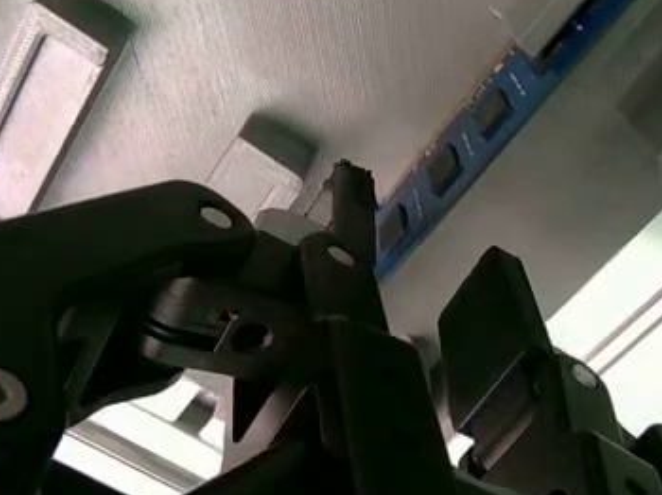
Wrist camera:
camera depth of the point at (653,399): 21 centimeters
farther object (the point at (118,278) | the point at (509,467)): the point at (509,467)
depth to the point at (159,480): 24 centimeters
